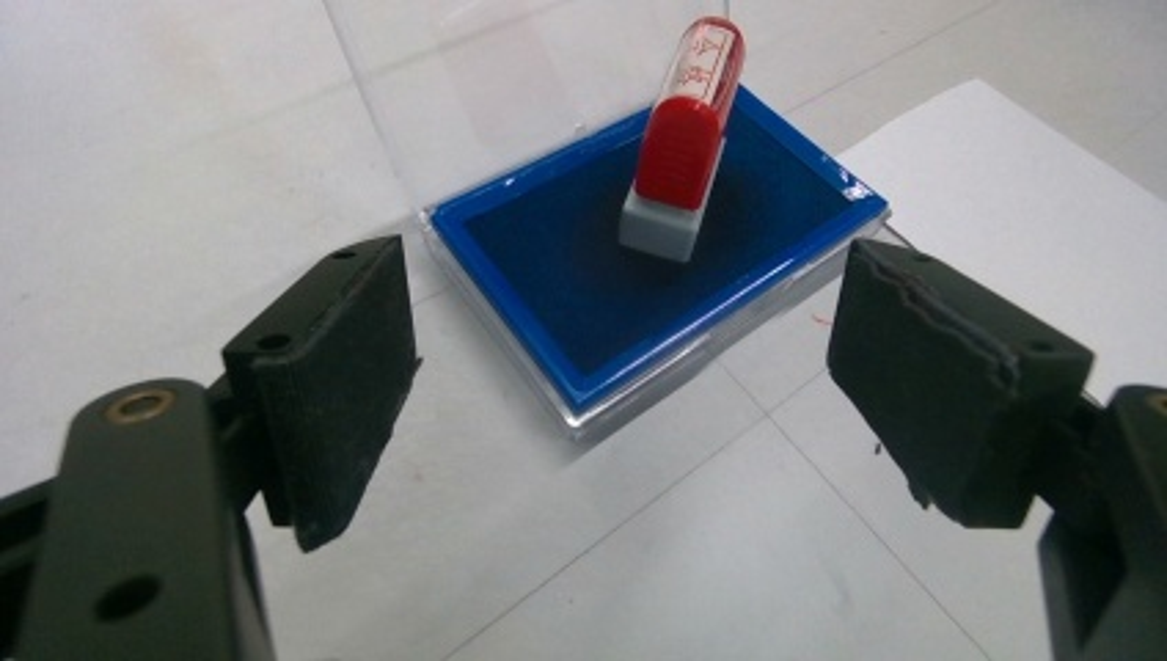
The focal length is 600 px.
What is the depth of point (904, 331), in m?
0.089
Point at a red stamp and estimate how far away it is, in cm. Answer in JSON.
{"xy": [683, 141], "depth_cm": 15.2}
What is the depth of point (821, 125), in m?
0.245
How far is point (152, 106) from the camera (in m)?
0.229
